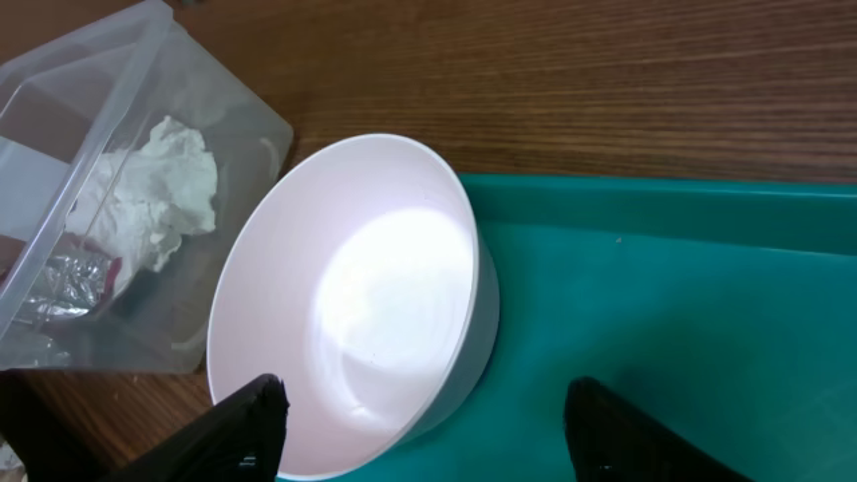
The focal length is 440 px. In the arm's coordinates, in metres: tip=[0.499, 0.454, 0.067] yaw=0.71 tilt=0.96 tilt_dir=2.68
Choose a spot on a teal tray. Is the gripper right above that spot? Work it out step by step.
Teal tray: pixel (679, 281)
Going straight down, the gripper lands at: (521, 413)
Gap right in the image ≈ 0.056 m
Gap up in the image ≈ 0.038 m
Image right, in the arm's axes = (cos(yaw), sin(yaw)) = (cos(0.71), sin(0.71)) = (0.758, 0.652)
Image up, in the arm's axes = (-sin(yaw), cos(yaw)) = (-0.652, 0.758)
Move = gap right × image right + gap up × image up = 0.056 × (0.758, 0.652) + 0.038 × (-0.652, 0.758) = (0.018, 0.065) m
Target = tip + move = (0.499, 0.454) + (0.018, 0.065) = (0.517, 0.519) m
Distance to move = √(0.018² + 0.065²) = 0.067 m
Lined up (within 0.02 m)? 0.067 ≥ 0.02, so no
